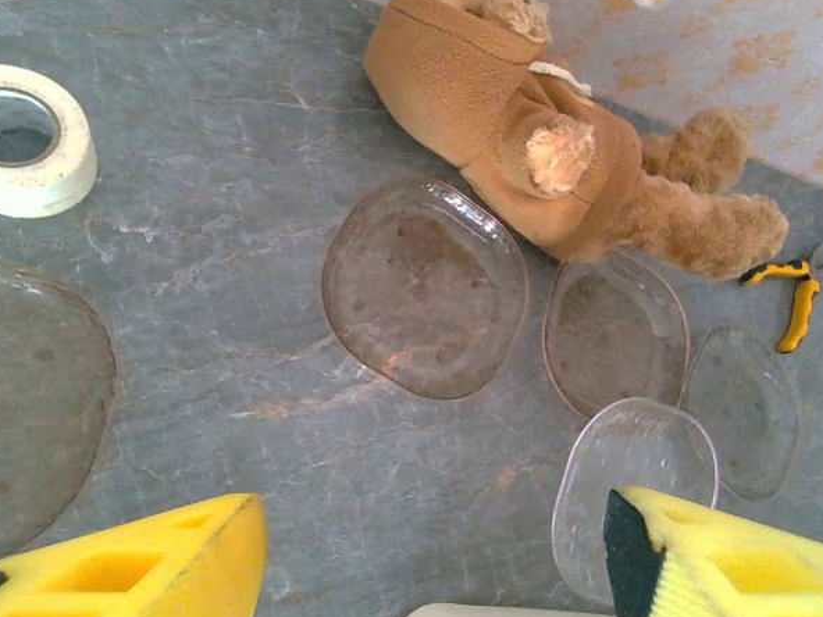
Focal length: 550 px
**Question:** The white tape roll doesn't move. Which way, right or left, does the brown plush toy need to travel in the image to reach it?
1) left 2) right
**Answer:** 1) left

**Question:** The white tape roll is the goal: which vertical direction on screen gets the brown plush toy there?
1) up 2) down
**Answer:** 2) down

